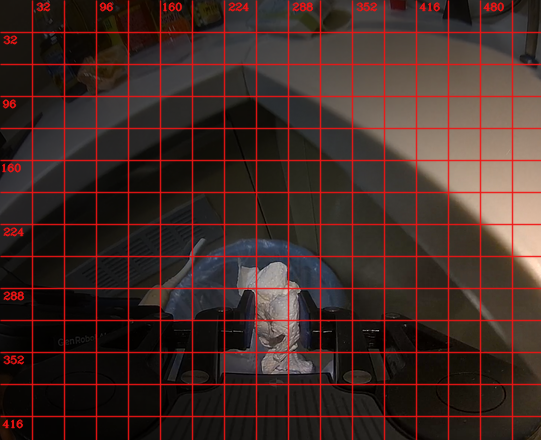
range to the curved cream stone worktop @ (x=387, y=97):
144 mm
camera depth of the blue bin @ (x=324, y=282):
346 mm
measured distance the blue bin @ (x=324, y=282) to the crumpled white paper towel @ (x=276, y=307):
227 mm
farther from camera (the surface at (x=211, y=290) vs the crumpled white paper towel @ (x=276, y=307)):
the surface at (x=211, y=290)
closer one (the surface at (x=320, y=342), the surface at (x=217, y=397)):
the surface at (x=217, y=397)
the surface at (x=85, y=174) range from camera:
219 mm
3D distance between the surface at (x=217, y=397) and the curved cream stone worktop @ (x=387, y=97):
167 mm
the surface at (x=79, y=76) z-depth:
300 mm
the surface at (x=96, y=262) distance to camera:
310 mm
